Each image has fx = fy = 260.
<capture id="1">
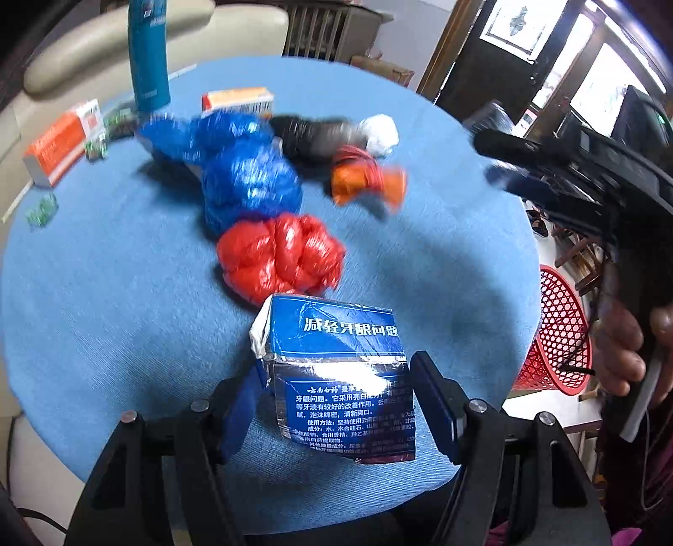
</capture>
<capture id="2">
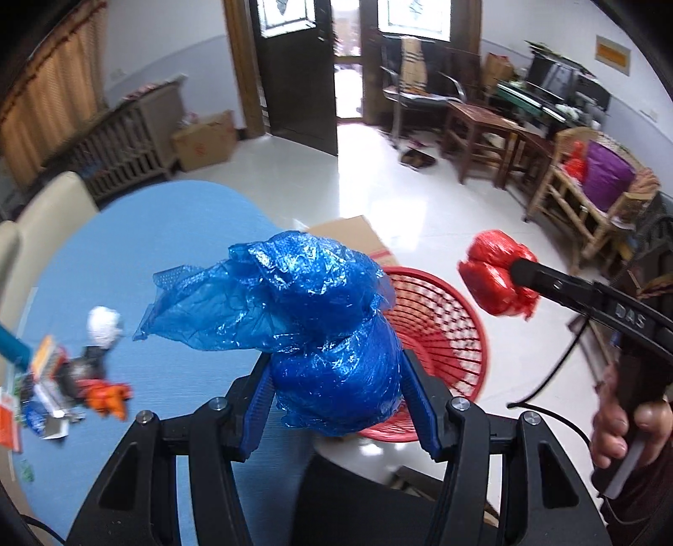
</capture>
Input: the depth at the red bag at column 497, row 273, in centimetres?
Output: 14.5 centimetres
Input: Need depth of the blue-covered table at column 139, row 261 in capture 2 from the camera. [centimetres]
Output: 34.7 centimetres
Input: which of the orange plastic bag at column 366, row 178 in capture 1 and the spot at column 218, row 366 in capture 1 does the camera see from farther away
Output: the orange plastic bag at column 366, row 178 in capture 1
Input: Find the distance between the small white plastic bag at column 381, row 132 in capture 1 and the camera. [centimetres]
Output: 25.3 centimetres
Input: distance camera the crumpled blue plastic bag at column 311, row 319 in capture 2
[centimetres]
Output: 8.8 centimetres
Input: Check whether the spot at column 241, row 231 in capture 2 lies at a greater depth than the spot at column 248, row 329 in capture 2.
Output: yes
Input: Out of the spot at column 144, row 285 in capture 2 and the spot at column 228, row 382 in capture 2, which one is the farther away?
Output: the spot at column 144, row 285 in capture 2
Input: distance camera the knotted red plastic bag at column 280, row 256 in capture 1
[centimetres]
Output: 14.7 centimetres
